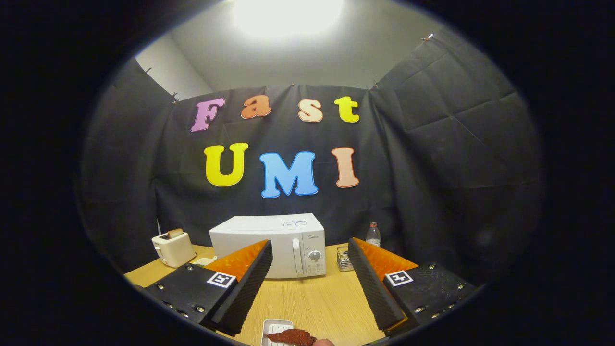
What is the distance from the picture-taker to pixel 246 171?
899 millimetres

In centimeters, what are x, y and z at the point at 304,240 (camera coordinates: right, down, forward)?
(-2.2, 21.7, 44.8)

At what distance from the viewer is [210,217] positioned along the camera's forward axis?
805 millimetres

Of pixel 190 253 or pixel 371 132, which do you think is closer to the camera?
pixel 190 253

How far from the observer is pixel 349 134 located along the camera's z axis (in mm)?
1032

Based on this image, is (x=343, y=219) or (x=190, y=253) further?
(x=343, y=219)

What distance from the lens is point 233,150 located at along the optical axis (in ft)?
2.964

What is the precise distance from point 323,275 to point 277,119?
1.036m

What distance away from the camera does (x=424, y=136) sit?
1.886 ft

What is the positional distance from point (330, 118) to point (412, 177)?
0.701 meters

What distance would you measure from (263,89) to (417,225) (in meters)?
1.464

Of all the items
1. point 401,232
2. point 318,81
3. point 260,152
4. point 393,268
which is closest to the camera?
point 393,268

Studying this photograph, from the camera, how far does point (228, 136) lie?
0.915 metres

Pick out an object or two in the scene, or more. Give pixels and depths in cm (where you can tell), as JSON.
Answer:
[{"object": "white microwave", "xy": [282, 250], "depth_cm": 44.1}, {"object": "wooden table", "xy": [317, 302]}, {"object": "white tray", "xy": [275, 330]}, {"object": "small glass jar", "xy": [343, 258]}, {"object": "cream toaster", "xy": [173, 247]}, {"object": "clear bottle", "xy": [373, 234]}]

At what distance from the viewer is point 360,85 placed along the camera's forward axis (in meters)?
1.207

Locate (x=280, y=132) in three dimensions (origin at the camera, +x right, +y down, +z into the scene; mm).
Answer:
(-201, -347, 963)

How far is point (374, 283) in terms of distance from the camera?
73 millimetres

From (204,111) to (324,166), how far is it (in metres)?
1.041
